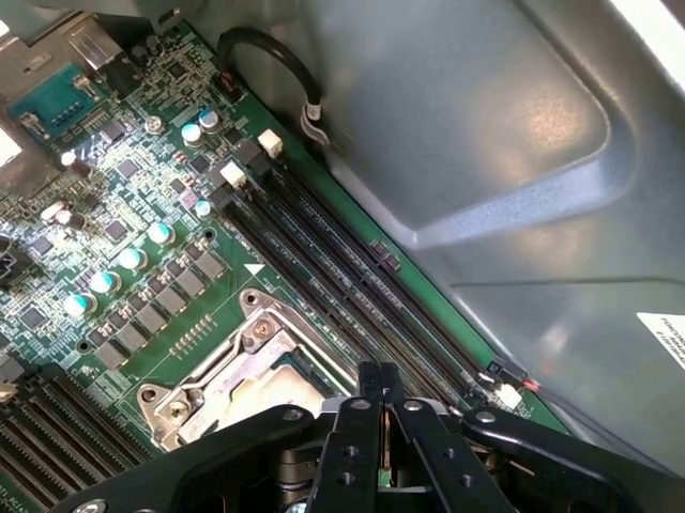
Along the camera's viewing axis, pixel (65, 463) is 16cm out.
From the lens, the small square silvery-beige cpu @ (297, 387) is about 17cm away.
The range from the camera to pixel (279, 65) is 15cm.
